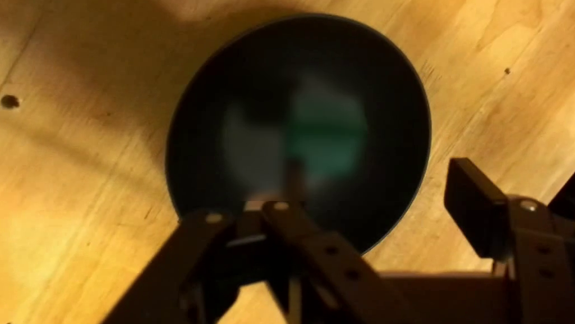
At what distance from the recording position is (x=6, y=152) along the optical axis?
27.9cm

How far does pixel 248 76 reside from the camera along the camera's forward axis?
276 millimetres

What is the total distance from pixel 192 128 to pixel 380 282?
0.21 meters

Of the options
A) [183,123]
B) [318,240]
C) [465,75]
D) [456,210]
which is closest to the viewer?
[318,240]

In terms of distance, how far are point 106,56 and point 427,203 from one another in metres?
0.29

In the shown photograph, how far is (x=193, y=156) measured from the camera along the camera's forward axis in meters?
0.28

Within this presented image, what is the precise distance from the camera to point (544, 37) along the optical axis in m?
0.35

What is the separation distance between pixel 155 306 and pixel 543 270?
81 mm

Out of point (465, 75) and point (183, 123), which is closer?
point (183, 123)

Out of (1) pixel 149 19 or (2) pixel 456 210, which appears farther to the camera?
(1) pixel 149 19

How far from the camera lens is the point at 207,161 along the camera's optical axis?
28.8 centimetres

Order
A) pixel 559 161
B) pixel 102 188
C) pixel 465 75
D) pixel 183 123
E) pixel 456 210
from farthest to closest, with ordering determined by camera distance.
pixel 559 161, pixel 465 75, pixel 102 188, pixel 183 123, pixel 456 210

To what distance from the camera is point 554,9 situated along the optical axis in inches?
13.46

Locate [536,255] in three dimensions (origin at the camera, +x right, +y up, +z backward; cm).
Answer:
(5.6, -2.1, -9.0)

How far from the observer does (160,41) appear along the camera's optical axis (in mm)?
279

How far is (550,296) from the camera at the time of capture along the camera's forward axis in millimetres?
76

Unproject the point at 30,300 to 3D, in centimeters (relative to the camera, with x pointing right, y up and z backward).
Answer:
(-18.9, -10.2, -31.3)

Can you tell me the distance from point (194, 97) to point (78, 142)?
9.3 cm

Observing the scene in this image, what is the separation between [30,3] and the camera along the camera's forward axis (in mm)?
256

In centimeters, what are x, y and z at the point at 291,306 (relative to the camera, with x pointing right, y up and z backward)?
(0.1, -3.8, -10.9)

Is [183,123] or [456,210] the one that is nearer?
[456,210]

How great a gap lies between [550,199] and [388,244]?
0.594ft

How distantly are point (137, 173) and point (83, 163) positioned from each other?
3.5cm
